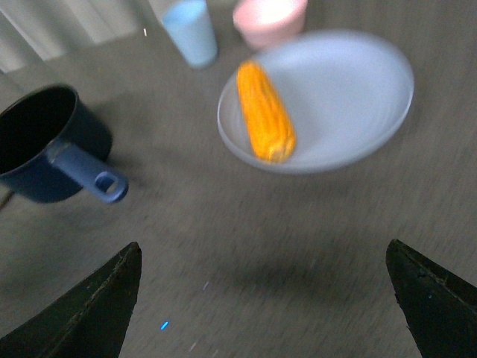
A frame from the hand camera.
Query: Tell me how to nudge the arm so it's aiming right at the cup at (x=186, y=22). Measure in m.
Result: left 0.085m and up 0.057m
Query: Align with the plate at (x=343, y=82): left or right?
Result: right
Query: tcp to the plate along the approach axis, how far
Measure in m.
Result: roughly 0.300m
